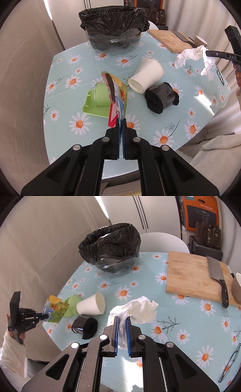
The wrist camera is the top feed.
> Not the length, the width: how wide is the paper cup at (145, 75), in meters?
approx. 0.064 metres
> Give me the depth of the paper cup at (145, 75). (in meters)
approx. 0.227 metres
